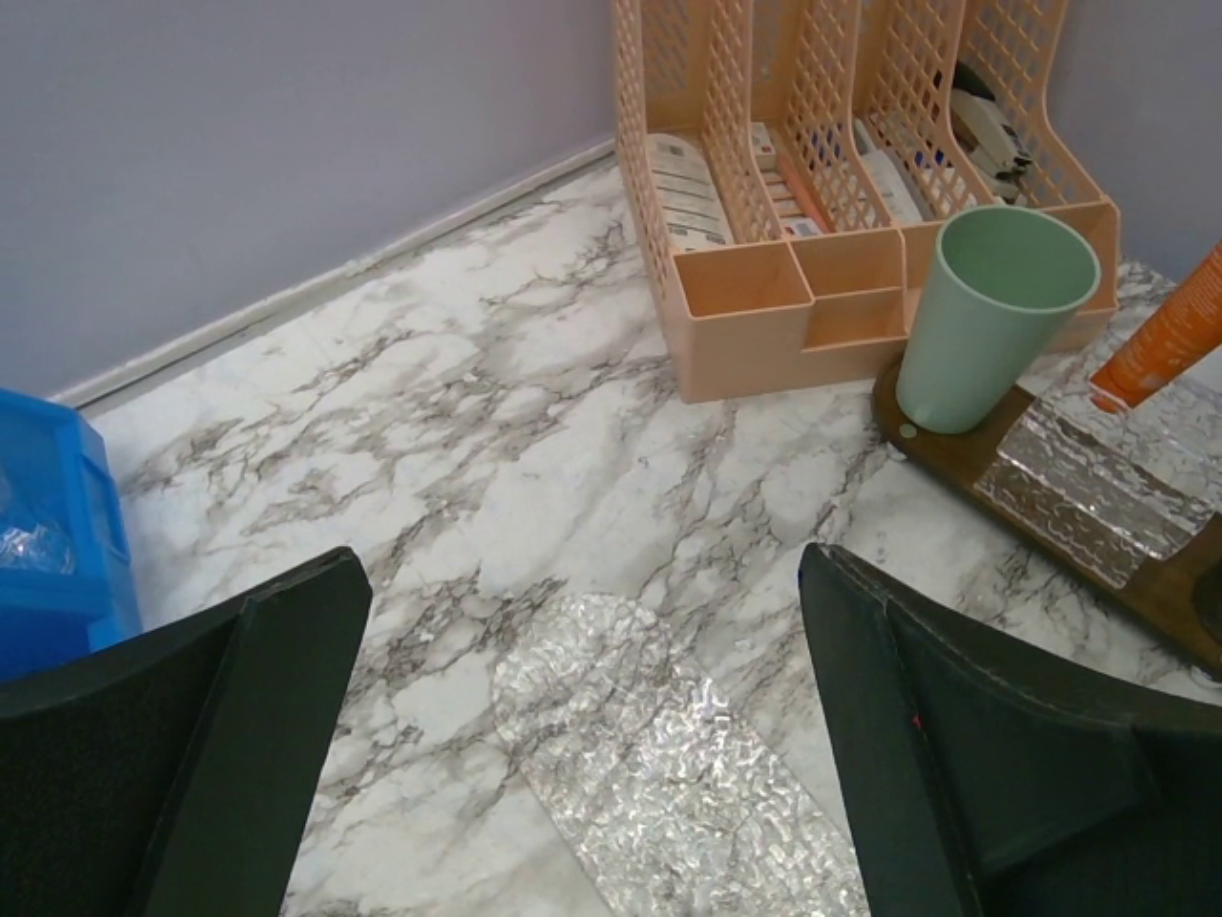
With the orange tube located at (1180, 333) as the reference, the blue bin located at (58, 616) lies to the left in the picture.
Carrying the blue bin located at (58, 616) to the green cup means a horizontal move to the right in the frame.
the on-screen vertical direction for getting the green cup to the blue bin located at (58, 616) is down
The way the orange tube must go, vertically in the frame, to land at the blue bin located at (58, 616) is down.
